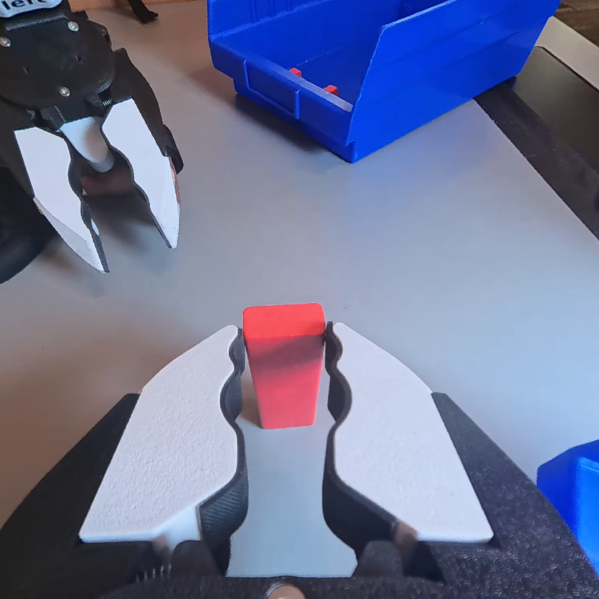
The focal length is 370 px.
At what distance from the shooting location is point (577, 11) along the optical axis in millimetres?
2783

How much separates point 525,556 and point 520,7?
1.506ft

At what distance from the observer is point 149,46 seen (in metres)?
0.529

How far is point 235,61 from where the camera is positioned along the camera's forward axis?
0.386 metres

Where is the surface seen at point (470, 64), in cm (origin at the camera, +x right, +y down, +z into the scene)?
(15.5, -20.7, 38.0)

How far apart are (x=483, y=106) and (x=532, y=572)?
18.45 inches

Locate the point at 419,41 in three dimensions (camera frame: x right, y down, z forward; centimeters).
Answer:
(8.7, -18.3, 30.7)

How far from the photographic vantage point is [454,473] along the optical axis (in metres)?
0.069

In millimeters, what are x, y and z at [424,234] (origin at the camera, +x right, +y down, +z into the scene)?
(96, -45, 299)

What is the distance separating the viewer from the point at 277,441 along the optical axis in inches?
7.53

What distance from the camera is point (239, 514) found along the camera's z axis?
0.233ft

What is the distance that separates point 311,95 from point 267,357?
27.0 centimetres

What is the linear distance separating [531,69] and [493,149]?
0.594 feet

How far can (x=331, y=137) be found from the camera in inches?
13.25

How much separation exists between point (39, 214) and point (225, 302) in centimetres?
16.8

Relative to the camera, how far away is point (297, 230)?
30.2cm

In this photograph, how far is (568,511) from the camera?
5.13 inches
